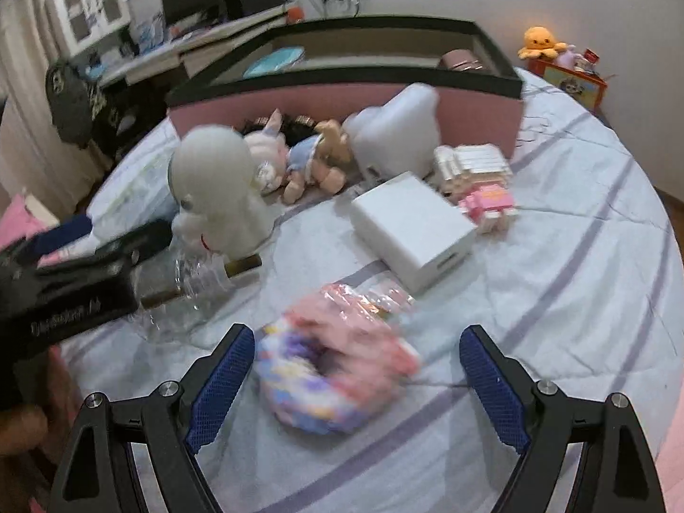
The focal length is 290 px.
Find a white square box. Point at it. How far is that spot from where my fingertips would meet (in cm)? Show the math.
Where the fingertips would meet: at (357, 332), depth ≈ 12.9 cm
White square box: at (404, 220), depth ≈ 12.9 cm
Forward = object depth - fingertip depth = 12.9 - 12.9 = 0.0 cm
Right of the fingertips ≈ 2.1 cm
Down from the fingertips ≈ -5.0 cm
Distance = √(forward² + right² + down²) = √(0.0² + 2.1² + (-5.0)²) = 5.4 cm
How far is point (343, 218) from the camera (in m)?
0.158
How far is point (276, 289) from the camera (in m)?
0.134
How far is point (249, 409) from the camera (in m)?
0.100
